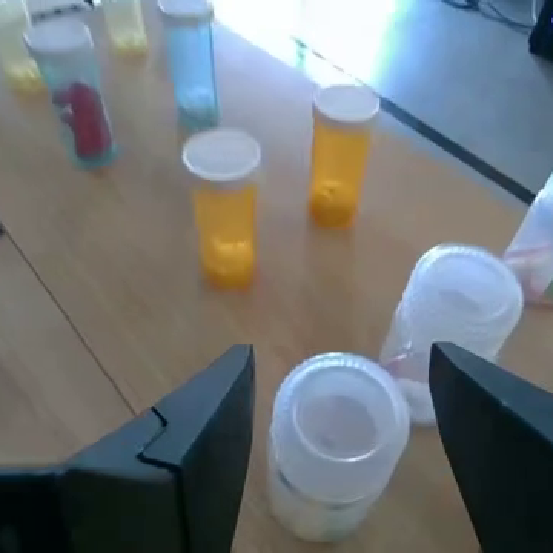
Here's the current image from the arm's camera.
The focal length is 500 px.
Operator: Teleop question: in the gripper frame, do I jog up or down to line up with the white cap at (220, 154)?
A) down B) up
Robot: B) up
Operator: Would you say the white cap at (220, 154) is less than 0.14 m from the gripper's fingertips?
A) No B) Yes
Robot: B) Yes
